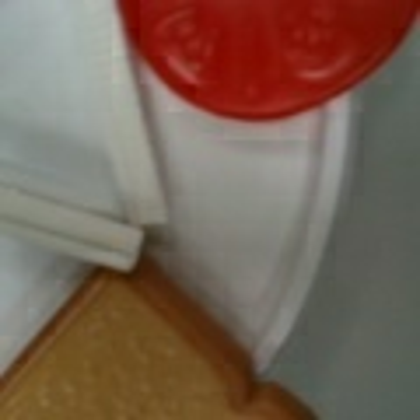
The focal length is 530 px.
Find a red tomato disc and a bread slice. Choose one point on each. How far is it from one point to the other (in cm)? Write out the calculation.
Red tomato disc: pixel (239, 57), depth ≈ 12.4 cm
Bread slice: pixel (127, 348), depth ≈ 14.4 cm
Difference across the image ≈ 7.8 cm
Depth difference = 14.4 − 12.4 = 2.0 cm
Total distance = √(difference across the image² + depth difference²) = √(7.8² + 2.0²) = 8.1 cm
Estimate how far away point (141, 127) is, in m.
0.132
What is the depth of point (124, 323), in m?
0.142
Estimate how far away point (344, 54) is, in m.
0.119
